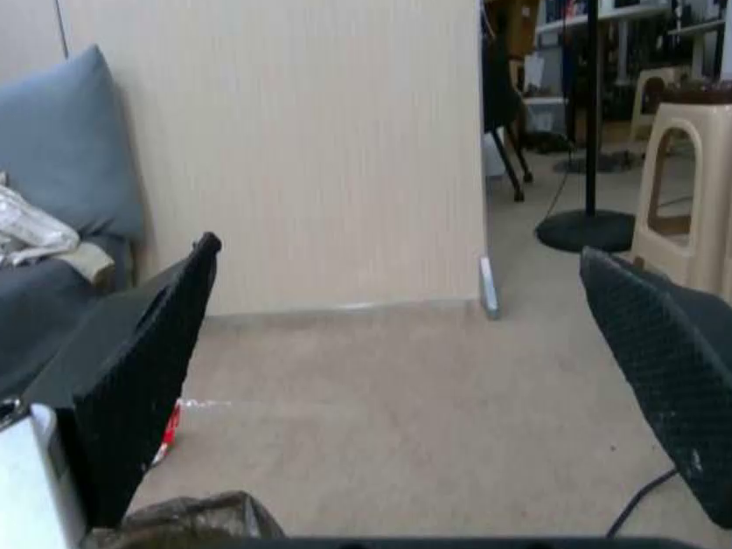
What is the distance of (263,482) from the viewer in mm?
832

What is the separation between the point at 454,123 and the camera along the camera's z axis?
1.25m

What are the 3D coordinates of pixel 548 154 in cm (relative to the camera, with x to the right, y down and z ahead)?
(144.7, -71.6, 336.1)

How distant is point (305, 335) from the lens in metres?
1.32

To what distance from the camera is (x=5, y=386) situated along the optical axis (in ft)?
3.33

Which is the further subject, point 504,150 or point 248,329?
point 504,150

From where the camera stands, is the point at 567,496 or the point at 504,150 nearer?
the point at 567,496

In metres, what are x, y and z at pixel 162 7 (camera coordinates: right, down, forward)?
(-0.618, -0.608, 1.282)

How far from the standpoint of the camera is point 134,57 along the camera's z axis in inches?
52.29

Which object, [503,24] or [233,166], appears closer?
[233,166]

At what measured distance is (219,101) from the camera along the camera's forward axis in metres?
1.33

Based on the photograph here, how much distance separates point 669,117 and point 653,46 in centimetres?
402.0

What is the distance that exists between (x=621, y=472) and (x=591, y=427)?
0.351ft

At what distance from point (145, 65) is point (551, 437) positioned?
137.4cm

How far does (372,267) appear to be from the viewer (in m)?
1.39

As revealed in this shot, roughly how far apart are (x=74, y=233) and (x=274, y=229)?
0.58m

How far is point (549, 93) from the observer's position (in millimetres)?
3683

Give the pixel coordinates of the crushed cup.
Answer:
(167,434)
